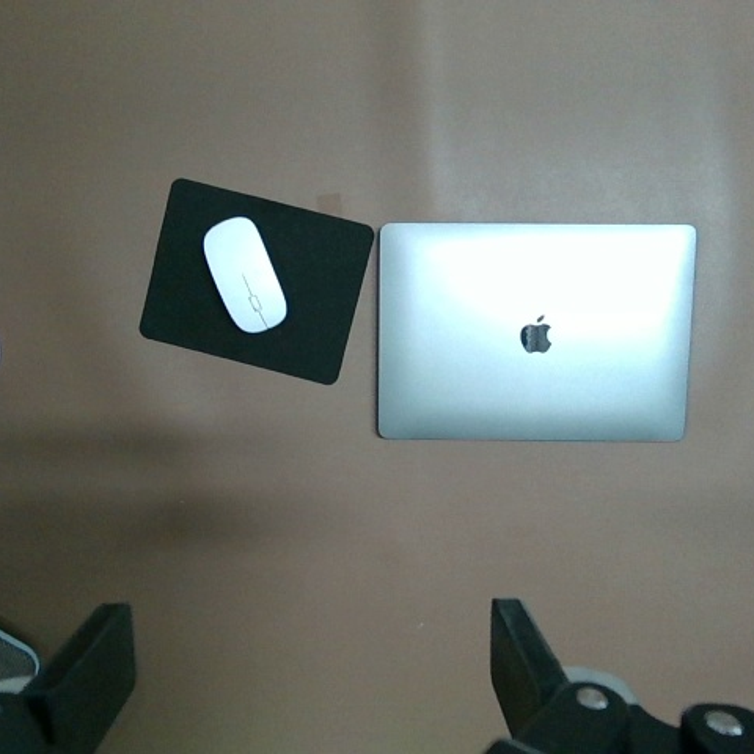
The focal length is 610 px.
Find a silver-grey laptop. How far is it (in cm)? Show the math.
Position in the image: (525, 330)
Edge pixels: (378, 331), (689, 333)
Apparent span = √((689 - 378)² + (333 - 331)²) = 311 px
Actual span ≈ 30.1 cm
Depth = focal length × actual span / apparent span = 610 × 30.1 / 311 = 59.0 cm
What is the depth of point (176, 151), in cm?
59.5
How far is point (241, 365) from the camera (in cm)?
61.5
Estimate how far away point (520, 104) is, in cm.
57.6
